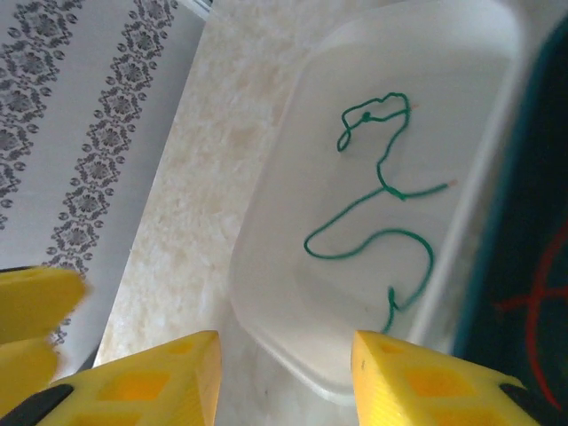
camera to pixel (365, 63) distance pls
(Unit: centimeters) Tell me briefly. 28.3 centimetres or so.
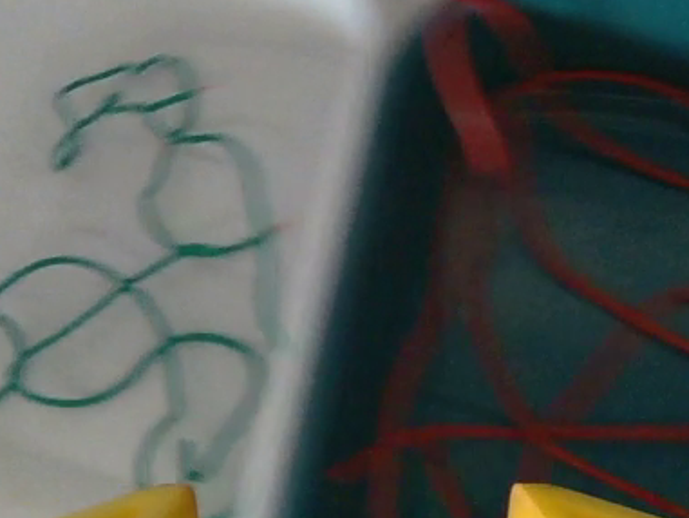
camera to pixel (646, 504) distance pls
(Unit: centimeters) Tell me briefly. 22.7 centimetres or so.
